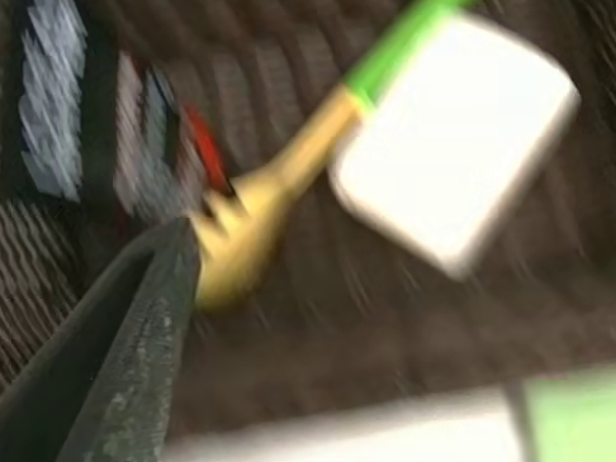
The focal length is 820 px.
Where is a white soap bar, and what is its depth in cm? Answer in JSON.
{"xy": [431, 171], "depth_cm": 29.5}
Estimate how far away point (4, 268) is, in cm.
30.3
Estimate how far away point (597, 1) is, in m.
0.319
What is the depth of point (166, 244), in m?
0.115
